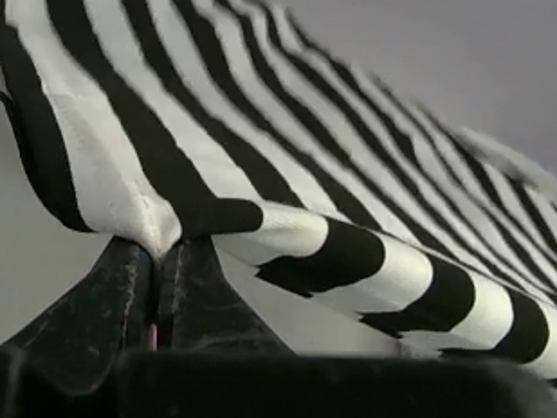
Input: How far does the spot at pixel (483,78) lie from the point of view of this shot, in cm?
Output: 84.6cm
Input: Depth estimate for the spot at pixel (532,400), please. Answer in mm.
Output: 36mm
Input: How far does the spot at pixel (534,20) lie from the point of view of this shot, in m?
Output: 0.729m
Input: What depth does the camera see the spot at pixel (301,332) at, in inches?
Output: 28.5in
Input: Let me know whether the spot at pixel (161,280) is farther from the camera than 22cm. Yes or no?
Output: No
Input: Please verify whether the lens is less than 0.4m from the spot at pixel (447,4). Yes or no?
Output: No
